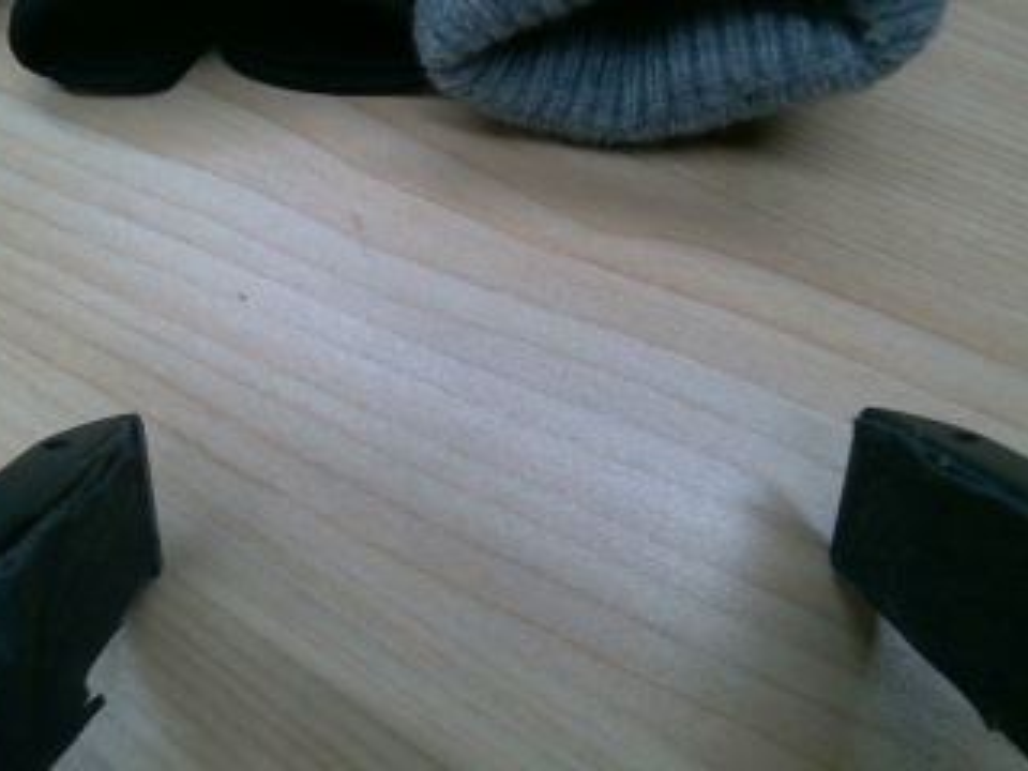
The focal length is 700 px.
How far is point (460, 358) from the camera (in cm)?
11.2
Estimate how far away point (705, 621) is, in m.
0.09
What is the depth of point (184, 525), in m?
0.10
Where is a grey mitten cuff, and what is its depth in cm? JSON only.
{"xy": [599, 72], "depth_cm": 12.0}
